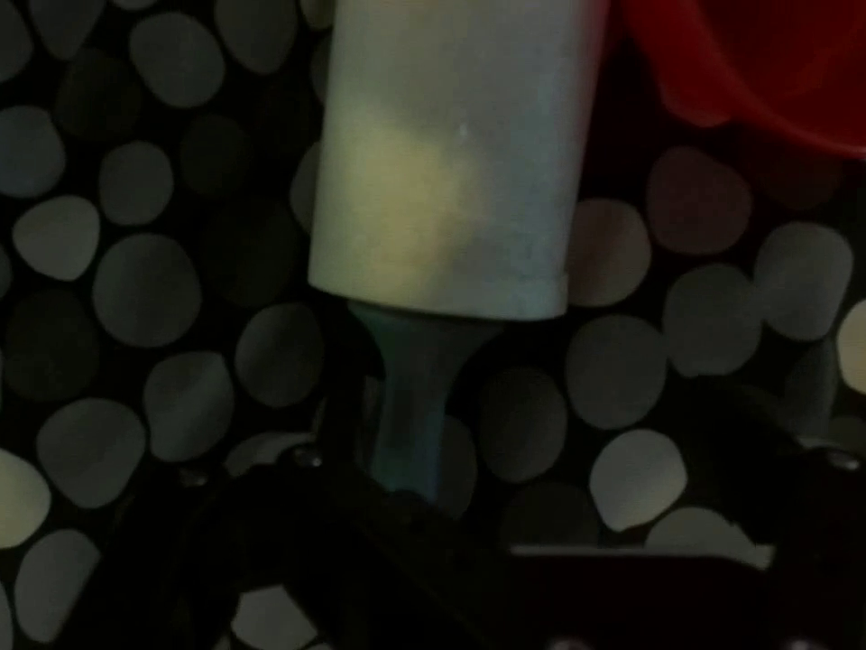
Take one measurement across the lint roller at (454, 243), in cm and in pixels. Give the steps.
Actual size ≈ 5.7 cm
Opposite edges: (313, 227), (566, 256)
Size in the image = √((566 − 313)² + (256 − 227)²) = 255 px
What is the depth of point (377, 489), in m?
0.101
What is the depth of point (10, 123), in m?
0.158
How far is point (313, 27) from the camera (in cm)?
16.6
